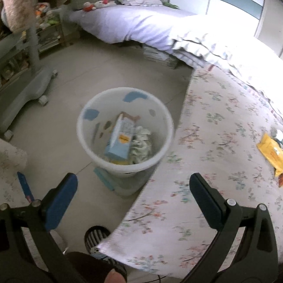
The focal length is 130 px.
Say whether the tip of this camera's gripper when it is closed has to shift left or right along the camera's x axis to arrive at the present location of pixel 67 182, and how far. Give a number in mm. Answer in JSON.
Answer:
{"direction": "left", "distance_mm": 45}

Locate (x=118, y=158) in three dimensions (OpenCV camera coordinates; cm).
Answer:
(-5.3, 4.0, 30.8)

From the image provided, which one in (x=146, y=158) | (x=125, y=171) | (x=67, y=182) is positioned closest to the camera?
(x=67, y=182)

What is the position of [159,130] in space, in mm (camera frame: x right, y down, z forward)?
(41, -25, 308)

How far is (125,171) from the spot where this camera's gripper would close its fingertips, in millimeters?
88

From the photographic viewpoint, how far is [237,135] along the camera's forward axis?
0.828 feet

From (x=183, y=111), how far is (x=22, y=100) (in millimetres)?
861

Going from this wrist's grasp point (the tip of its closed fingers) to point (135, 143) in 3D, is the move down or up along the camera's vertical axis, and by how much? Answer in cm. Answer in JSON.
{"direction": "up", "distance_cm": 2.4}

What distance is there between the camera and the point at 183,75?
85.6 centimetres

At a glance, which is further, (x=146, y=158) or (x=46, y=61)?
(x=46, y=61)

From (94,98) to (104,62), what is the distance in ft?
2.653

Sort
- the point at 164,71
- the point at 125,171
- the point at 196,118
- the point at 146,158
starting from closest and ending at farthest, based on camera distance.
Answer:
the point at 125,171, the point at 196,118, the point at 146,158, the point at 164,71

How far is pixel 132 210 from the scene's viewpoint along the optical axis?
19.0 cm

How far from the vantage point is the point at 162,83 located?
790 millimetres

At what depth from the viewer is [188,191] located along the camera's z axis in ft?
0.623

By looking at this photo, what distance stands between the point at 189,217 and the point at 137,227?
0.257ft

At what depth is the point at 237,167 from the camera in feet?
0.708

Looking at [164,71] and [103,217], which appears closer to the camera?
[103,217]

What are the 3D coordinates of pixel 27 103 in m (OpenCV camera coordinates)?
(-0.754, -0.247, 0.625)

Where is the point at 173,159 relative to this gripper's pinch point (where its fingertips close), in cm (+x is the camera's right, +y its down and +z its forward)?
(6.3, 0.0, 9.2)

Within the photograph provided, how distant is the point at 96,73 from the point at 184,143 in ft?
2.685

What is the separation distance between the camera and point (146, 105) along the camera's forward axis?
0.309 m

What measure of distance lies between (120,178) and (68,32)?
63.97 inches

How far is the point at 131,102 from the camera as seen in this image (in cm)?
31.6

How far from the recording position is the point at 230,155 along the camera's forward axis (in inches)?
8.95

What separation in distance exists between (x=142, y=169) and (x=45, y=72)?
3.015 feet
